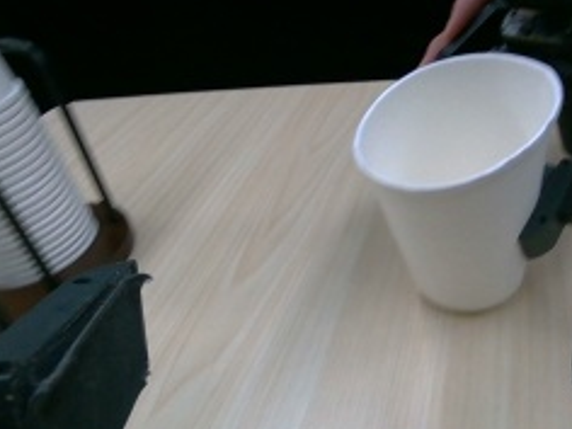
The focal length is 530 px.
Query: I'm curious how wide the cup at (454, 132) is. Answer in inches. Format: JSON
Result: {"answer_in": 2.8}
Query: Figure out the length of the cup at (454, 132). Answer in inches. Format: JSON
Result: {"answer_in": 4.4}
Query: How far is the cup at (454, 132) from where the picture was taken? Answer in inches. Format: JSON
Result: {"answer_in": 10.0}
